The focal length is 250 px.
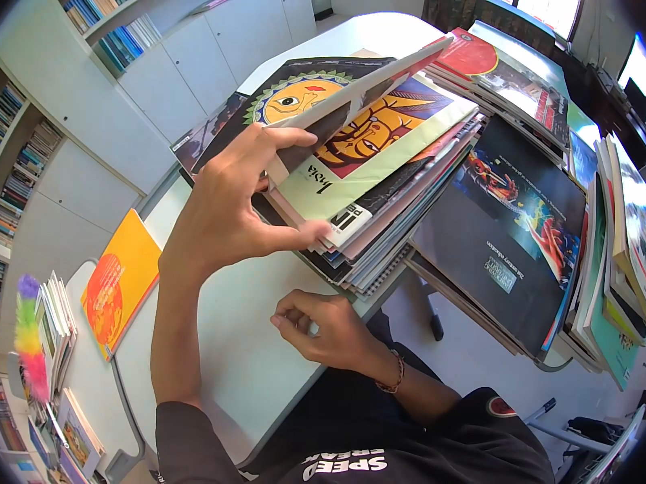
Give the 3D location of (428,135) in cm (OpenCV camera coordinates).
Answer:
(12.0, -12.0, 24.2)

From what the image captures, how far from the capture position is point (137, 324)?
0.354 meters

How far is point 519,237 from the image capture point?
0.807 feet

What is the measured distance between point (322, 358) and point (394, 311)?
0.817 m

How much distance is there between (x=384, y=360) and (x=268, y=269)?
0.725ft

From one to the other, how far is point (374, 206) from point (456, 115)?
6.89 inches

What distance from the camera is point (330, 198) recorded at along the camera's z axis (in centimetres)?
23.4

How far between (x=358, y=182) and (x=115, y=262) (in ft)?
1.722

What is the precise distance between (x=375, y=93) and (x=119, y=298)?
0.563 metres

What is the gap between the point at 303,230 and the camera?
0.201 m

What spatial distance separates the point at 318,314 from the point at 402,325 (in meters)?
0.881

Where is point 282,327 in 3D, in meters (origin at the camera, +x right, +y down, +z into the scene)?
(-0.047, 0.101, 0.277)

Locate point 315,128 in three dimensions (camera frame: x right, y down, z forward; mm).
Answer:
(-6, -103, 207)

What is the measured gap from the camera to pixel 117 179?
1.061 m

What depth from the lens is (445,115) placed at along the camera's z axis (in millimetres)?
250

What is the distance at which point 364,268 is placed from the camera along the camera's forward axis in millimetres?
269

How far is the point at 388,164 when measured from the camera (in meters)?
0.235

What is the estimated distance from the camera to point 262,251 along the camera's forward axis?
0.194m
